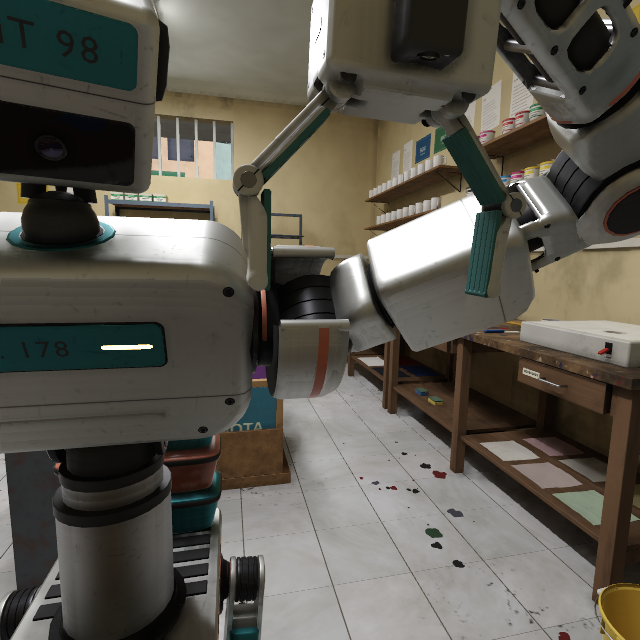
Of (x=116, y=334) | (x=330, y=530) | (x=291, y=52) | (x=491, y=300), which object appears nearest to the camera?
(x=116, y=334)

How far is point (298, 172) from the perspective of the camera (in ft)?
15.686

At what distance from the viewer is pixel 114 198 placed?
4010mm

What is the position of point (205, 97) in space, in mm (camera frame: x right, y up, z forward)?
(-1282, 2491, 4448)

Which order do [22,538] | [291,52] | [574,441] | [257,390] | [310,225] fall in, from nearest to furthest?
[22,538], [257,390], [574,441], [291,52], [310,225]

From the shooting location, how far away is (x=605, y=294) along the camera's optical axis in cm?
197.5

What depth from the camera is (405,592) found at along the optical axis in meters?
1.377

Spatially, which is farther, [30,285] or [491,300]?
[491,300]

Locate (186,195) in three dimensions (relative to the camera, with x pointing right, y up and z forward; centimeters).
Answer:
(-152.5, 142.2, 453.8)

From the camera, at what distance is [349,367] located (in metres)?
4.084

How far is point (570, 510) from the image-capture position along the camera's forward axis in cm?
149.8

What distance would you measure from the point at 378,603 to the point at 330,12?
1591mm

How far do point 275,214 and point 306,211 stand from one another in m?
0.477

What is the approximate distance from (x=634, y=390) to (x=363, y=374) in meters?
3.042

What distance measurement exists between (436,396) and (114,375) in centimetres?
253.2

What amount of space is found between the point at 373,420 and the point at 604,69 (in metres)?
2.798

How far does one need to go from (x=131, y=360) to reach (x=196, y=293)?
0.357 ft

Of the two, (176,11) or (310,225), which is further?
(310,225)

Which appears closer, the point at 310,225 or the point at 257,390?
the point at 257,390

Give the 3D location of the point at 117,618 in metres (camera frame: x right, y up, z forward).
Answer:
(-0.287, -0.423, 0.563)

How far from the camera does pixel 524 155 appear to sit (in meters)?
2.501

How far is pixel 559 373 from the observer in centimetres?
145.8

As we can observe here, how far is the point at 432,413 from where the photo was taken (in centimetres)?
248.0
